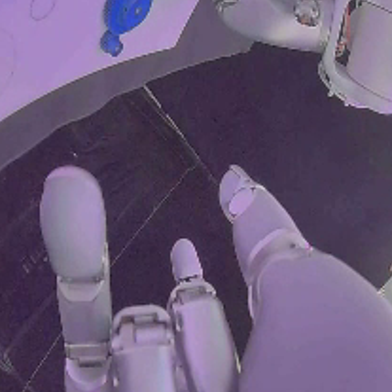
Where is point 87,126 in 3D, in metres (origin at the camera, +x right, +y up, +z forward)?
(-0.379, 0.207, 0.888)

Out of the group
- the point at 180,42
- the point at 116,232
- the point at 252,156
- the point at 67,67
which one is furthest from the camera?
the point at 252,156

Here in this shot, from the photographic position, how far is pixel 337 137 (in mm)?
934

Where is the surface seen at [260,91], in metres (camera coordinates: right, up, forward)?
(0.238, 0.339, 0.990)

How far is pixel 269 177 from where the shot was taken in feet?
3.40

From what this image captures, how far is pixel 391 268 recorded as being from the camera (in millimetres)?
936

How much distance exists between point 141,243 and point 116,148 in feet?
0.94

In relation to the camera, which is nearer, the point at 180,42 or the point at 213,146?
the point at 180,42

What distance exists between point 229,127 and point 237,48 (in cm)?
37.5

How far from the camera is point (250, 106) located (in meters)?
1.01

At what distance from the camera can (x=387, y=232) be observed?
0.92 m

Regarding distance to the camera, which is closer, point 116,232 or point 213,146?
point 116,232

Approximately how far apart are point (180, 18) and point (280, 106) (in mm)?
706

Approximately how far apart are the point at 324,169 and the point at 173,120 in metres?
0.65

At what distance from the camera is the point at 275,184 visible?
103.4 cm

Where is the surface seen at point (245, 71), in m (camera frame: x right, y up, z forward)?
(0.175, 0.403, 0.991)

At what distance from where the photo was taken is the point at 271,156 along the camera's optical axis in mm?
1021

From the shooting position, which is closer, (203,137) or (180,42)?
(180,42)

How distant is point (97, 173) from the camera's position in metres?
0.85

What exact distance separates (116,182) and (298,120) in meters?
0.70

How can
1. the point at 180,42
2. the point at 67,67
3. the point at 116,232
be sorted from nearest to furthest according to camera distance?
the point at 67,67 < the point at 180,42 < the point at 116,232

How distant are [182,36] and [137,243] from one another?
55.7 cm

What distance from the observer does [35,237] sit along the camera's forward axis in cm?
68.7
